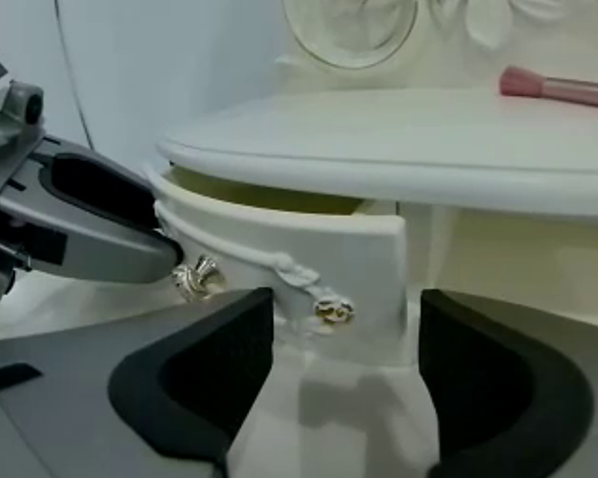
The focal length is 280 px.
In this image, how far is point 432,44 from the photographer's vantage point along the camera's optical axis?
14.0cm

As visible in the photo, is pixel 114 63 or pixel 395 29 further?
pixel 114 63

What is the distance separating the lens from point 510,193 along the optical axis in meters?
0.062

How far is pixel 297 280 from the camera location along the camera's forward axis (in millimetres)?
102

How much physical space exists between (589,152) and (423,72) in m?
0.135

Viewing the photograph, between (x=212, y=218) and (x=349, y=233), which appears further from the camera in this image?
(x=212, y=218)

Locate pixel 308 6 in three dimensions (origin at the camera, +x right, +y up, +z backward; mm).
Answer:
(1, 177, -173)

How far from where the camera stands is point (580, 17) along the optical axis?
3.02 inches

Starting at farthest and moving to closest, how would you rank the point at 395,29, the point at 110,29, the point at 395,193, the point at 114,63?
the point at 114,63
the point at 110,29
the point at 395,29
the point at 395,193

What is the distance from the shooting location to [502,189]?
0.205ft

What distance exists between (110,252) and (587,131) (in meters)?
0.215

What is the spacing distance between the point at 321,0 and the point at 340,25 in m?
0.026

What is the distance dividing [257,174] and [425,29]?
0.144m

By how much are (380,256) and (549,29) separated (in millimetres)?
163

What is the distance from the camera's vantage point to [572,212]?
0.055 m

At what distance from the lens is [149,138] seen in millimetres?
573

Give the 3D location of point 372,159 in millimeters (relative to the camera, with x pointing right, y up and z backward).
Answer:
(22, 24, -83)

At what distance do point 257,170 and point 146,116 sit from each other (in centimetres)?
56.3

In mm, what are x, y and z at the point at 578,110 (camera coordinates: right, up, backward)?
(124, 49, -82)

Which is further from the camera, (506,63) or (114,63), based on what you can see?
(114,63)

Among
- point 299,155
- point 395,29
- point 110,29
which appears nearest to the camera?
point 299,155

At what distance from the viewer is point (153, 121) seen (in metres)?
0.524

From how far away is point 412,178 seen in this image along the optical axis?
0.245 ft
